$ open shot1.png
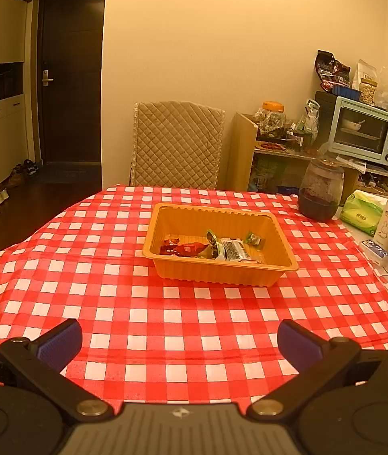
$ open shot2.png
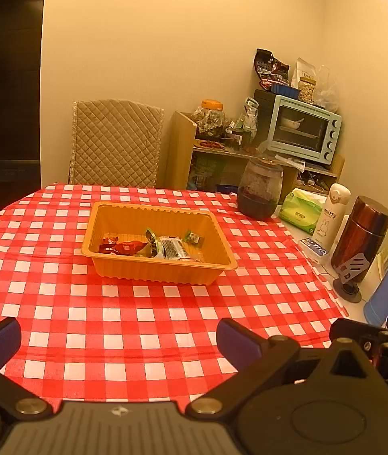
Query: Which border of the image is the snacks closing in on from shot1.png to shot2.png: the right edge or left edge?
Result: left edge
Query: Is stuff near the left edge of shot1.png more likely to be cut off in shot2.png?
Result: yes
